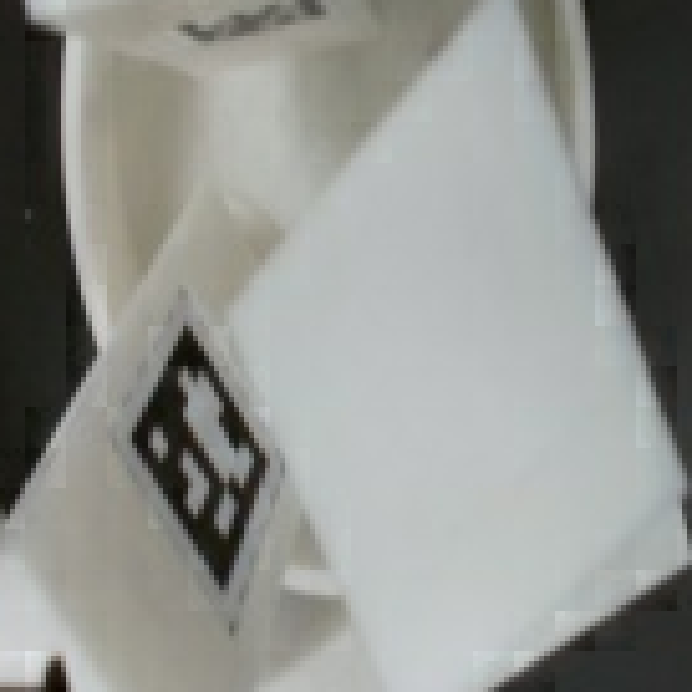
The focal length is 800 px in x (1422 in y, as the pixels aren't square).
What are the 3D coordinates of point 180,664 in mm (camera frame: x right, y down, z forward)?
(-24, 26, 116)

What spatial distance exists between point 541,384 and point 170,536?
6.3 cm

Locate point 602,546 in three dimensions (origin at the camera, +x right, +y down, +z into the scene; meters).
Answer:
(0.027, 0.012, 0.085)

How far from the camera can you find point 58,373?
198 mm

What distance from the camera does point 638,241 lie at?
18.3 centimetres

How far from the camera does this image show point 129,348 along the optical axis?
0.419 ft

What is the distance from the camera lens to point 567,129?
15.0 cm

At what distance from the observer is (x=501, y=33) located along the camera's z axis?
0.245ft

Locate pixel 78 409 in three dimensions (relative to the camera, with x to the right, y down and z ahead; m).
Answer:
(-0.041, 0.006, 0.126)

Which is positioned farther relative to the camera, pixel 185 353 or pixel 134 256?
pixel 134 256

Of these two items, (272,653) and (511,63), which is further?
(272,653)

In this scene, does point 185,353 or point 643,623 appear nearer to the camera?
point 185,353

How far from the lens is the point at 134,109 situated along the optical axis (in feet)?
0.559

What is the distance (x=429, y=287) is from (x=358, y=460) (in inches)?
0.52

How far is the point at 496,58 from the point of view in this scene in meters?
0.075

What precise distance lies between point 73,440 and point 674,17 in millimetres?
132

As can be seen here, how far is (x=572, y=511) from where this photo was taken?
85 mm

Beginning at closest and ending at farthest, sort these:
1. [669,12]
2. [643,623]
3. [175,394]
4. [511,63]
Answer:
[511,63], [175,394], [669,12], [643,623]

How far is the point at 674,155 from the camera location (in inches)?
7.02

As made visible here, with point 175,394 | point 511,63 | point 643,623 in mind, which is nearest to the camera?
point 511,63
